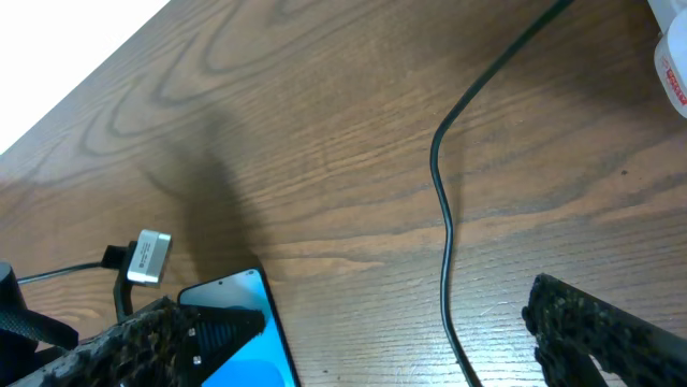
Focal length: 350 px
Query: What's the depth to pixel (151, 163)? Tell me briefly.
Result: The z-distance from the camera to pixel (151, 163) is 43.2cm.
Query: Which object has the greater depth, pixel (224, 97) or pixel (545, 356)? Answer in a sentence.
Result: Seen from the camera, of pixel (224, 97) and pixel (545, 356) the further one is pixel (224, 97).
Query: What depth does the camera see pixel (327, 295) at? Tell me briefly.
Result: The scene depth at pixel (327, 295) is 29.8cm.
